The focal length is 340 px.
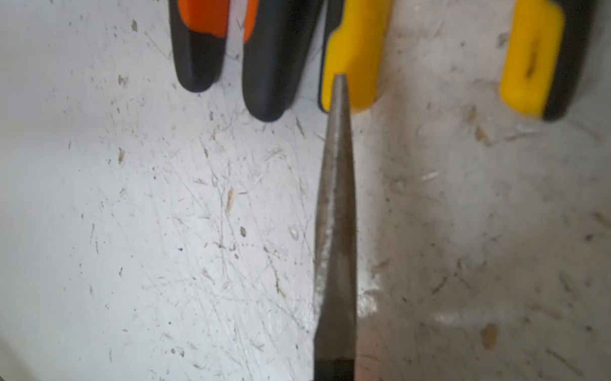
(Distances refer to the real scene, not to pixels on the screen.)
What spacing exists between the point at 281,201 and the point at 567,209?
0.253 feet

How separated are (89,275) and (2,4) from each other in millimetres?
169

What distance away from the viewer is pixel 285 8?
90mm

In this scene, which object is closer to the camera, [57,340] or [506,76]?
[506,76]

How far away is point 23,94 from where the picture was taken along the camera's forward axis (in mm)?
234

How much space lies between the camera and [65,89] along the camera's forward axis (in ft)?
0.647

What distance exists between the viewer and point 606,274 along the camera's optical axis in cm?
6.5

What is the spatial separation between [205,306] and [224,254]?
0.028 metres

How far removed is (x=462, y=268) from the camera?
8.2cm

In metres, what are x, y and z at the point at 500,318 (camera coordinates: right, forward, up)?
(0.047, 0.078, -0.029)

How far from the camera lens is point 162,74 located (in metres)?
0.145

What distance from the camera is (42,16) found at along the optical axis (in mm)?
203

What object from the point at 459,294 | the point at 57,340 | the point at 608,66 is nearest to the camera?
the point at 608,66

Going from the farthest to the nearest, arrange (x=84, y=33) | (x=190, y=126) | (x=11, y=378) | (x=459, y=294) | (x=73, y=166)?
(x=11, y=378)
(x=73, y=166)
(x=84, y=33)
(x=190, y=126)
(x=459, y=294)

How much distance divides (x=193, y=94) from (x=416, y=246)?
9.8cm

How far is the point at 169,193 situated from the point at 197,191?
0.063ft

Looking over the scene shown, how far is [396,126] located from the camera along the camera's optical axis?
89mm

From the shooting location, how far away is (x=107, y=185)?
0.181 metres

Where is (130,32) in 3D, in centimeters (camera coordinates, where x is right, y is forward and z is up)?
(-7.4, 15.5, 6.2)

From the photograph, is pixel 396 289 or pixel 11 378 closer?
pixel 396 289

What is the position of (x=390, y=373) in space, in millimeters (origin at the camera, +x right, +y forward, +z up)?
(25, 96, -51)

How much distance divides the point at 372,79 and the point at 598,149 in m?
0.048

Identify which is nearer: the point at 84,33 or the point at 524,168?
the point at 524,168
